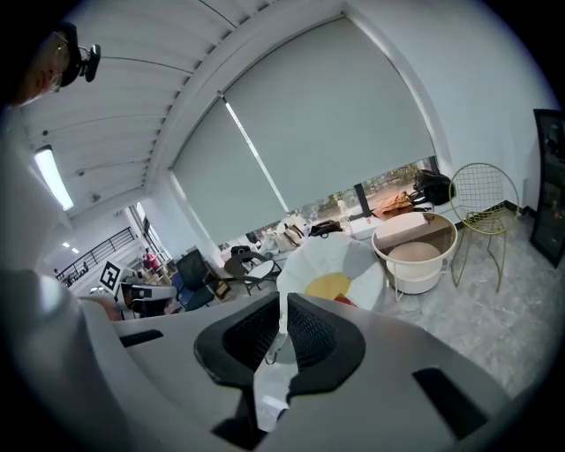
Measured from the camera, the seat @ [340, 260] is 1065 mm away.
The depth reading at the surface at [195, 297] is 1484 mm.
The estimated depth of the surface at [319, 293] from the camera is 1013 mm.
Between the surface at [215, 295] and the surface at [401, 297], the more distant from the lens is the surface at [215, 295].
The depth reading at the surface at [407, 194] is 997 mm.
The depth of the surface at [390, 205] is 1047 mm.
